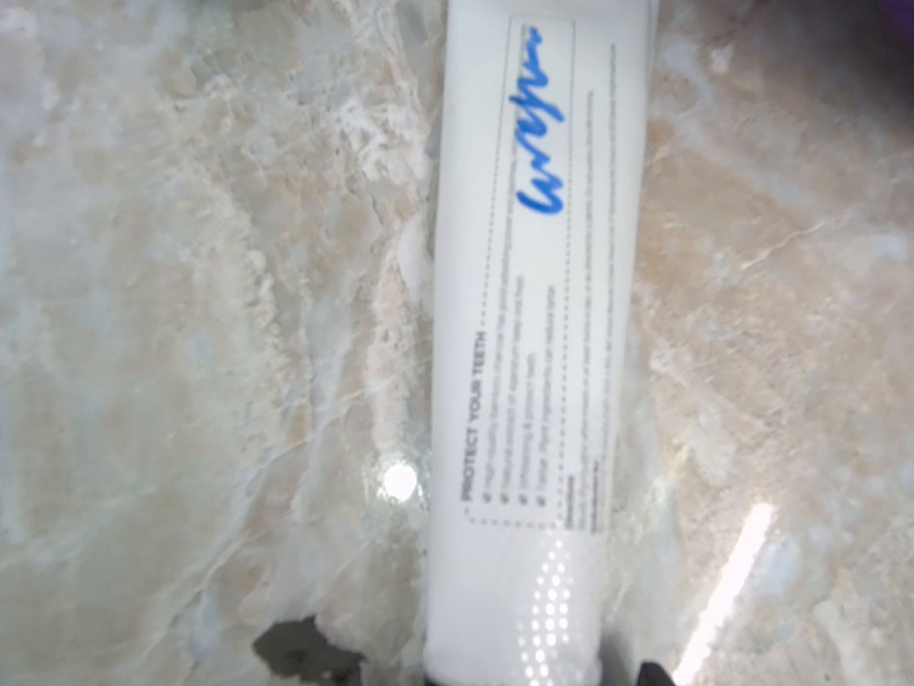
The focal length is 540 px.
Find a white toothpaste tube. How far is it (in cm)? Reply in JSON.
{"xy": [552, 29], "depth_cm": 11.5}
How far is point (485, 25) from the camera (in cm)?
11.5
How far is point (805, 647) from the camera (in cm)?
10.3
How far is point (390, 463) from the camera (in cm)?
10.5
